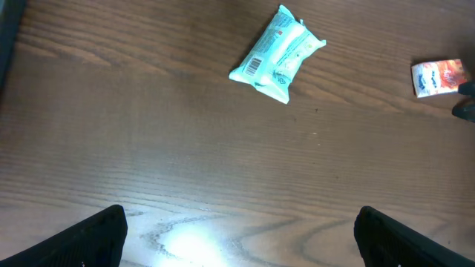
To point right at the packet at pixel (287, 43), I need to shift 2.5 inches right and 1.6 inches up.
Distance from the fingertips to the barcode: 9.8 inches.
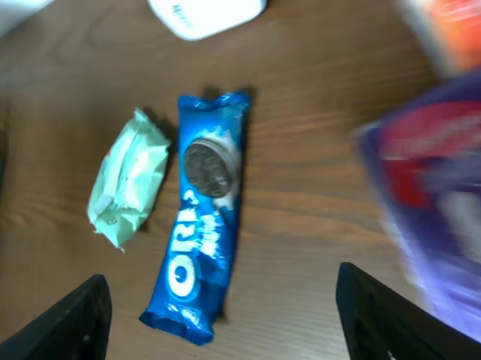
To point right at the purple package, I need to shift 4.0 inches right and 1.0 inches up.
Distance from the fingertips to the teal packet at pixel (133, 164): 8.1 inches.
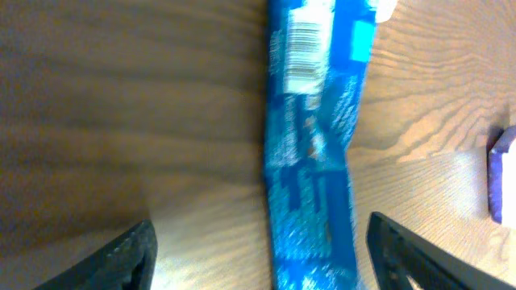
To point right at the blue packet, I need to shift 1.2 inches right and 2.7 inches up.
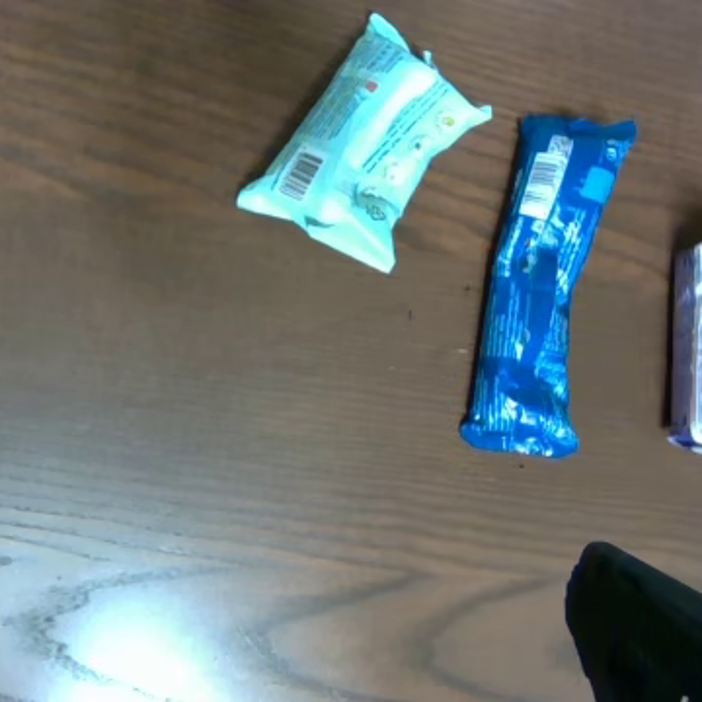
To point right at the blue packet at pixel (574, 149), I need to shift 6.6 inches right and 0.8 inches up.
